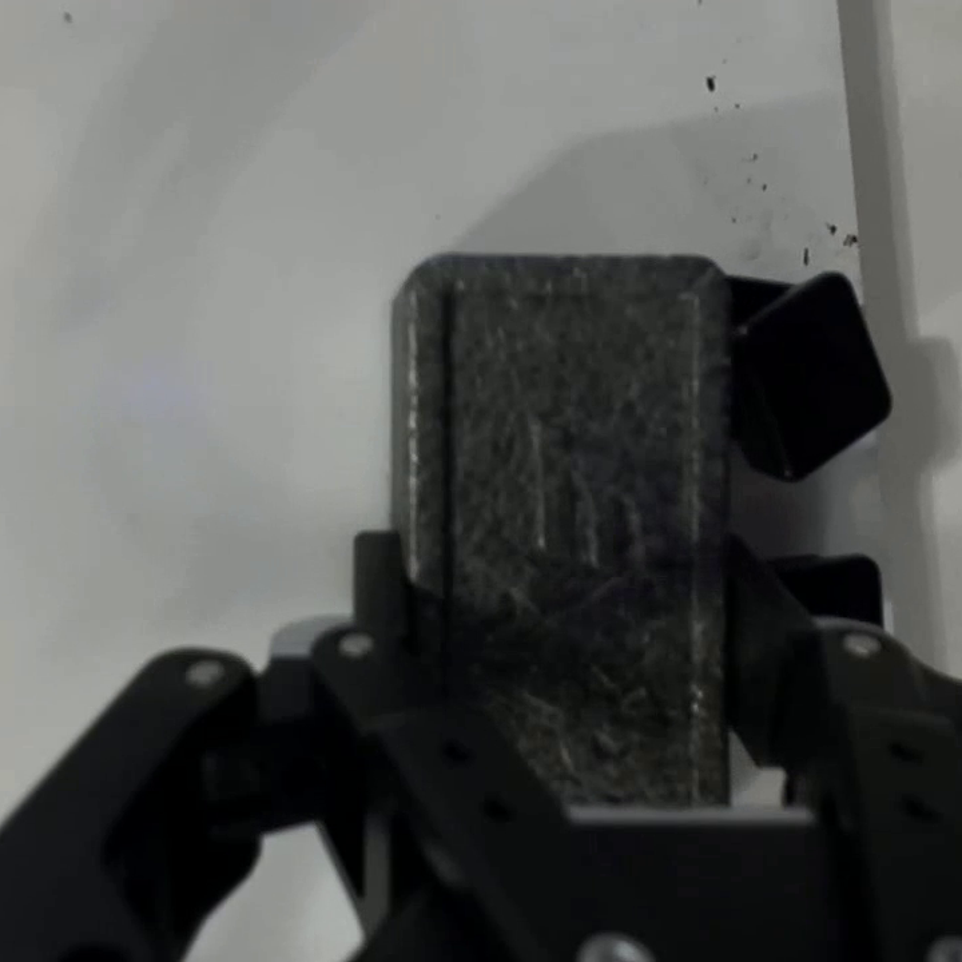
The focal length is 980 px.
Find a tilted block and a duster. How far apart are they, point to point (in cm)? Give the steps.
Tilted block: at (810, 380), depth ~ 18.9 cm
Duster: at (571, 440), depth ~ 15.2 cm
Gap in the image plane ~ 5.5 cm
Depth gap = 18.9 - 15.2 = 3.7 cm
Straight-line distance = sqrt(gap in the image plane**2 + depth gap**2) = sqrt(5.5**2 + 3.7**2) = 6.6 cm
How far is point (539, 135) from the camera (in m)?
0.188
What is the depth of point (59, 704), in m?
0.155
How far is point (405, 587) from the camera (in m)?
0.144
